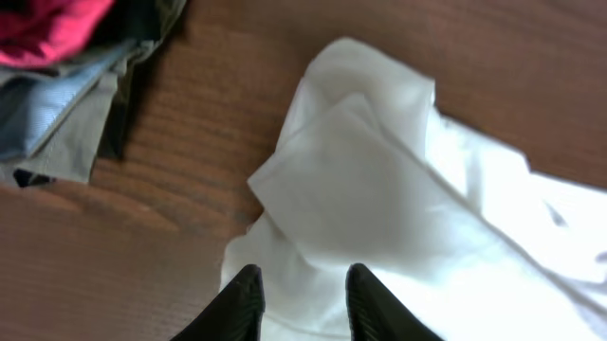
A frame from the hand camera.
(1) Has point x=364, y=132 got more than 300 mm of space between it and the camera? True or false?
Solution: false
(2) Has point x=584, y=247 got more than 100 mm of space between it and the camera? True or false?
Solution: true
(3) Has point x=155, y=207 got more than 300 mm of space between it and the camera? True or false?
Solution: false
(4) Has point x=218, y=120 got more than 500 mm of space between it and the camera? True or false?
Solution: false
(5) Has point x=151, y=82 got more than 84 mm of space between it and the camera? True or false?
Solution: true
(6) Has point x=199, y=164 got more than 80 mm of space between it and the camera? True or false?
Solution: true
